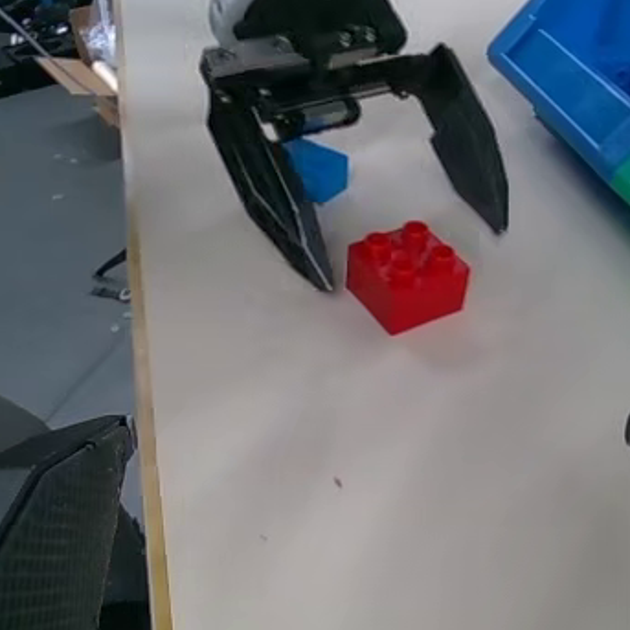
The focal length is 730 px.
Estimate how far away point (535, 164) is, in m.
0.332
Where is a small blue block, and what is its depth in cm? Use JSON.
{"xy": [322, 168], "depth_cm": 28.7}
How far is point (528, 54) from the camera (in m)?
0.322
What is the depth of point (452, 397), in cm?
23.8
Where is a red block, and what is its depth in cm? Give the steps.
Position in the image: (408, 278)
Edge pixels: (355, 294), (456, 257)
Size in pixels = sqrt((456 - 355)^2 + (294 - 257)^2) = 108 px
True size ≈ 3.8 cm
Depth = focal length * true size / size in pixels = 730 * 3.8 / 108 = 25.7 cm
